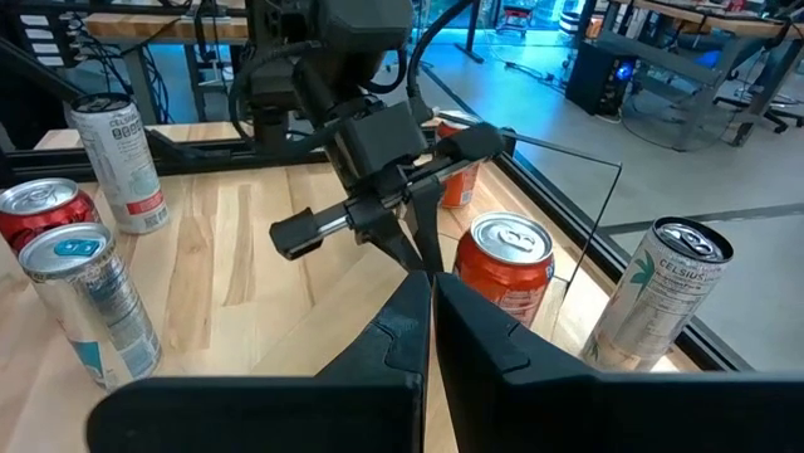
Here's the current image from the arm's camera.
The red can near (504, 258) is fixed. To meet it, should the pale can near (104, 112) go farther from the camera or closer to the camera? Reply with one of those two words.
closer

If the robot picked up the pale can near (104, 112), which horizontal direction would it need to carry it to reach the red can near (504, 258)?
right

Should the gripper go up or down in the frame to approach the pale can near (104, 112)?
up

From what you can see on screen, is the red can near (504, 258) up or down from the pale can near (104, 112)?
down

